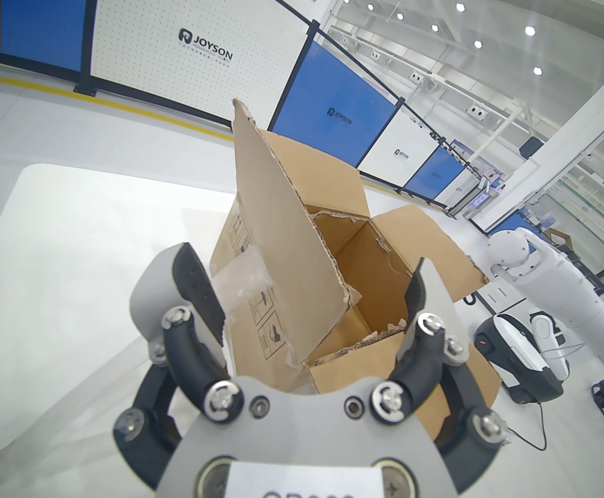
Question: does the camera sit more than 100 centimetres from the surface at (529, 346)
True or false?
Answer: True

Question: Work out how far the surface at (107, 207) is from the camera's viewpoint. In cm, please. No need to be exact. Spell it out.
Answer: Thirty-six centimetres

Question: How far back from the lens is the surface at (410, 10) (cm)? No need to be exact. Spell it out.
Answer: Four hundred seventy-eight centimetres

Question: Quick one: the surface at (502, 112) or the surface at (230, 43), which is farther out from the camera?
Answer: The surface at (502, 112)

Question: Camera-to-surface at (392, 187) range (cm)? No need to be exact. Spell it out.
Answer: Three hundred eighty-six centimetres

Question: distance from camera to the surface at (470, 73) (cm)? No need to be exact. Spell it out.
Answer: Four hundred ninety-six centimetres

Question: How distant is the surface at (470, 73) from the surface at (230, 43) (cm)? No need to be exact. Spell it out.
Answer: Six hundred eleven centimetres

